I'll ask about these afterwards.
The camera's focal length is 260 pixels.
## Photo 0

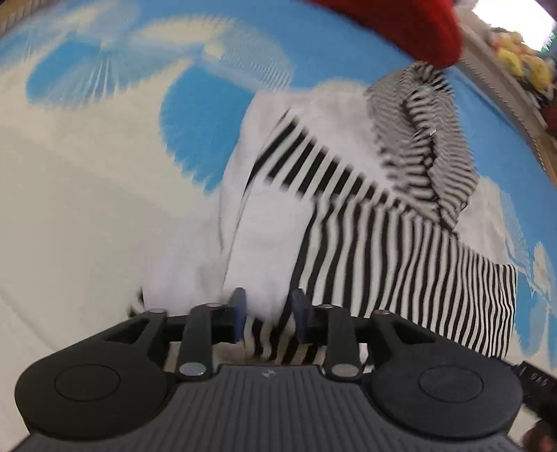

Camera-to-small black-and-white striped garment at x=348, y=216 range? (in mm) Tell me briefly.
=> Close to 239 mm.
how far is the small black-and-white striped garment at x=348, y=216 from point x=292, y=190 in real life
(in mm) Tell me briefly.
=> Best guess: 59 mm.
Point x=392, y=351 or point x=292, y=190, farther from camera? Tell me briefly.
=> point x=292, y=190
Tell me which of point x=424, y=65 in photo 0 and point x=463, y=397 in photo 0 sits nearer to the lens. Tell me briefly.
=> Point x=463, y=397 in photo 0 is nearer the lens.
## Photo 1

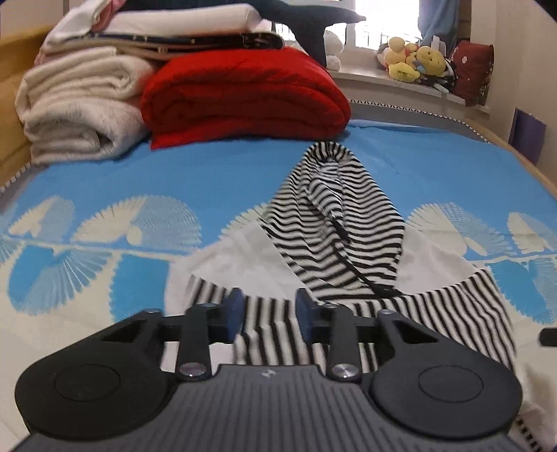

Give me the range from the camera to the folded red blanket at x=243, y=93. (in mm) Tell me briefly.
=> Somewhere near 572 mm.
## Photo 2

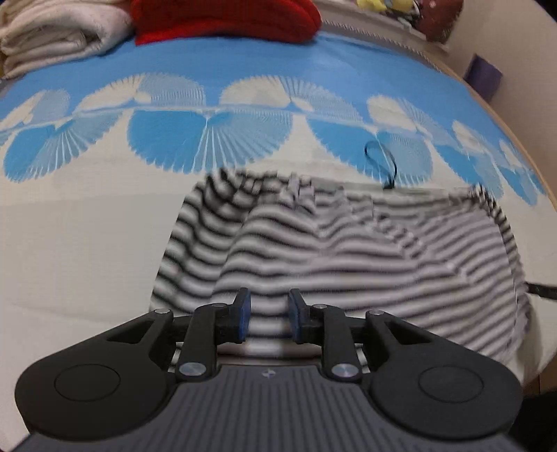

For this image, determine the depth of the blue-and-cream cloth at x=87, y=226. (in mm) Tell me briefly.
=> Roughly 246 mm.
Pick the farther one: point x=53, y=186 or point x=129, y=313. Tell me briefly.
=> It's point x=53, y=186.
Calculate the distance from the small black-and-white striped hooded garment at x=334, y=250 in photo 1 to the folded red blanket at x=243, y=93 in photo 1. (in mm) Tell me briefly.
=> ~460 mm
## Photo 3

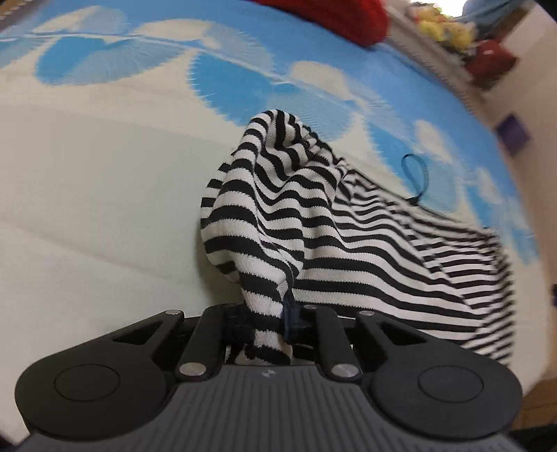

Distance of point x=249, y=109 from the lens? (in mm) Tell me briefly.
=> I'd estimate 296 mm.
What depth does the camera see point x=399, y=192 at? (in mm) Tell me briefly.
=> The depth is 345 mm.
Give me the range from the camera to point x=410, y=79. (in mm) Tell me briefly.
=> Close to 649 mm.
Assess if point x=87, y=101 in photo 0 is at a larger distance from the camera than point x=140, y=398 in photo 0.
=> Yes.
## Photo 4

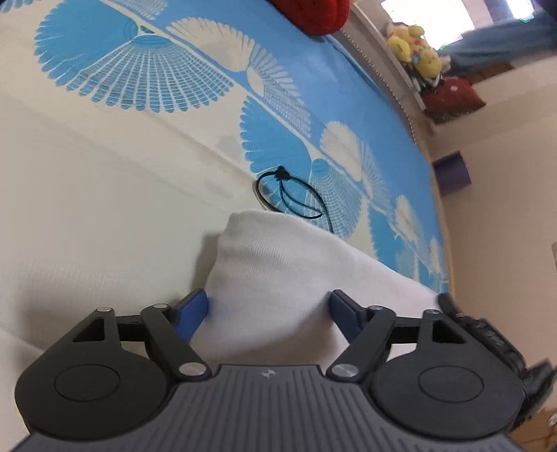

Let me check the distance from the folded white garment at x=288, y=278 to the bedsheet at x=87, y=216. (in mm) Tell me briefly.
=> It comes to 143 mm.
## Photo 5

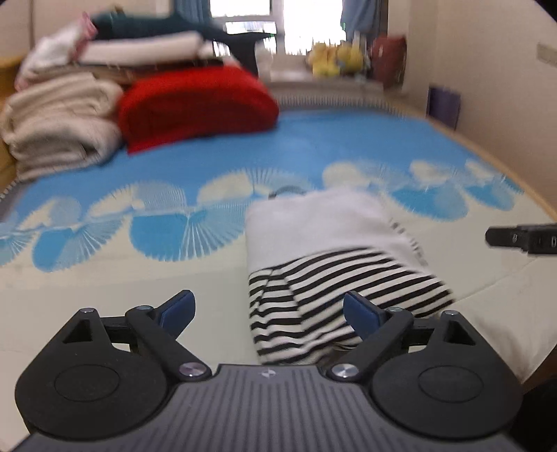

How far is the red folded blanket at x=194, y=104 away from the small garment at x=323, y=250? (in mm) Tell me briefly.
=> The distance is about 686 mm.
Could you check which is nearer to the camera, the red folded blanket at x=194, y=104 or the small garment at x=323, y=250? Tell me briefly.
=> That's the small garment.
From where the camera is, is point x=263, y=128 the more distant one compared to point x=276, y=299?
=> Yes.
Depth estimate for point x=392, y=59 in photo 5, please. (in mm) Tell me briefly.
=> I'd say 1149 mm.
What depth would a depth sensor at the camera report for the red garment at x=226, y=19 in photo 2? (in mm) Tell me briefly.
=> Roughly 543 mm from the viewpoint.
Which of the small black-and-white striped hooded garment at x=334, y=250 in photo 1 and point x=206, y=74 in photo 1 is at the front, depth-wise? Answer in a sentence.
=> The small black-and-white striped hooded garment at x=334, y=250 in photo 1 is in front.
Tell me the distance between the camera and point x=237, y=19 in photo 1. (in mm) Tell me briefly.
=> Looks like 516 mm.
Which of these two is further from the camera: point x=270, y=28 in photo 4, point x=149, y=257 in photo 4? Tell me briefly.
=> Point x=270, y=28 in photo 4 is farther.
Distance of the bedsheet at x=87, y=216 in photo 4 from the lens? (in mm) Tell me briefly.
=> 147 mm or so.
